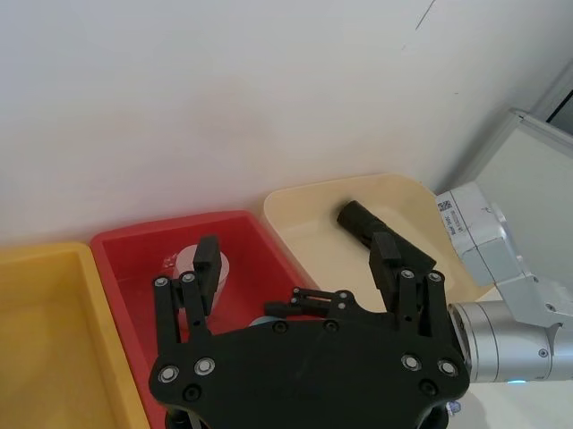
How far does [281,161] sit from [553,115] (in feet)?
3.47

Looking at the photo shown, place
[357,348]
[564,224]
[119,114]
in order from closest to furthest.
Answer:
[357,348] → [119,114] → [564,224]

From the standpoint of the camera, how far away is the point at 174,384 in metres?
0.10

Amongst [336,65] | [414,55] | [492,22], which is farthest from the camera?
[492,22]

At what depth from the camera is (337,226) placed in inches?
24.91

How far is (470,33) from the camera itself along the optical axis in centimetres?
55.0

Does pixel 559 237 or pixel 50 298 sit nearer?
pixel 50 298

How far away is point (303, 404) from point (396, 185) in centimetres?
65.3

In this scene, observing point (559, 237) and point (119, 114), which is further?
point (559, 237)

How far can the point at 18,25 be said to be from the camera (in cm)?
20.6

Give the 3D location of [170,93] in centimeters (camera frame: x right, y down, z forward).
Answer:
(-9.8, -10.4, 29.8)

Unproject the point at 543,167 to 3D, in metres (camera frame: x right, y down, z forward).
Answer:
(0.640, -0.120, 0.868)

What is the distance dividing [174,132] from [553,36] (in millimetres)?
882

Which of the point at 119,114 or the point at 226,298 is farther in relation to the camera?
the point at 226,298

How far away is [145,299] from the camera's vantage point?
38.1 cm

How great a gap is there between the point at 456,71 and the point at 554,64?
1.744ft

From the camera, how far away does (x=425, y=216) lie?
69.2 cm

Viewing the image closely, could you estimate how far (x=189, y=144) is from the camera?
0.35 metres

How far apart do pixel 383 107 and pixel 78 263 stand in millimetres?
454

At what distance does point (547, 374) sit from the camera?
0.21 m

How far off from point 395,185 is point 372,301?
0.889 ft

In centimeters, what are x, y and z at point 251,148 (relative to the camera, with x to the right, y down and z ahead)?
(-4.0, -7.8, 41.1)

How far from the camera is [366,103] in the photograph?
0.50m
